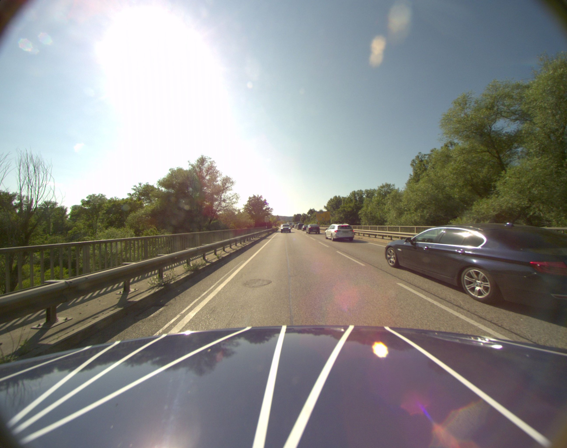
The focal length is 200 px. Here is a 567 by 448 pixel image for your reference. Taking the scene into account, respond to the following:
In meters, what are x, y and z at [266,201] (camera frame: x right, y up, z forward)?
(-4.93, 6.67, 53.44)

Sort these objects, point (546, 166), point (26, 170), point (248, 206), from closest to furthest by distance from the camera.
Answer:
point (546, 166), point (26, 170), point (248, 206)

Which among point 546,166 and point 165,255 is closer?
point 165,255

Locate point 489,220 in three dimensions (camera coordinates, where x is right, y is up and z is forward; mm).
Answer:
(14532, 381, 14159)

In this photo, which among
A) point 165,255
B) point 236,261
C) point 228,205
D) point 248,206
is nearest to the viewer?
point 165,255

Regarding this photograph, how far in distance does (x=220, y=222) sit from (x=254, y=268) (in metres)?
26.6

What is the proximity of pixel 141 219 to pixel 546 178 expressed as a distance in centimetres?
4069

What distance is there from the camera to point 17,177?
13620 mm

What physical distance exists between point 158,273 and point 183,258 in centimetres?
110

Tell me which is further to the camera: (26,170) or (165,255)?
(26,170)

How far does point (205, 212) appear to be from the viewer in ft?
96.4

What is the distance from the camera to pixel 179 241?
8371 mm

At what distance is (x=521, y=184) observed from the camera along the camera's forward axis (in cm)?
1259

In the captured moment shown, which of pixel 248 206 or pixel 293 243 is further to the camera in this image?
pixel 248 206

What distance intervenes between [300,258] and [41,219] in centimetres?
1907

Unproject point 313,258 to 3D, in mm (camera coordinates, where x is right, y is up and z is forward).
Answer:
(1373, -1571, 9613)

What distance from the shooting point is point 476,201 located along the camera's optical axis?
17638mm

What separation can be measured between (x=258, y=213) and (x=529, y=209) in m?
44.9

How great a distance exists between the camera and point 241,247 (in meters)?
13.8

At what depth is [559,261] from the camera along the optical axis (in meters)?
2.90

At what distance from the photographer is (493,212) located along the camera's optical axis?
14.6 metres

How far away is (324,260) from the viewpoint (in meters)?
8.96

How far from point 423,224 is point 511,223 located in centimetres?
617
